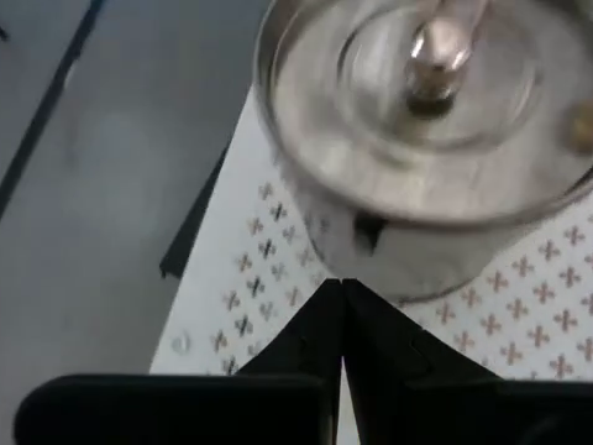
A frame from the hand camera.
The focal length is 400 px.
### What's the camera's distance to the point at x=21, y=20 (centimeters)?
Approximately 174.1 centimeters

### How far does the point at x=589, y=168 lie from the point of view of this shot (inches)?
Approximately 3.3 inches

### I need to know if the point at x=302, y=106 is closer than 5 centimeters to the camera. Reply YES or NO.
NO

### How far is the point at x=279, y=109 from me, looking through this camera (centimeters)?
Approximately 10.1 centimeters

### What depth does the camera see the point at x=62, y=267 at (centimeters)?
Approximately 133.0 centimeters

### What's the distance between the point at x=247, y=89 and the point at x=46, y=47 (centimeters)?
Approximately 93.4 centimeters

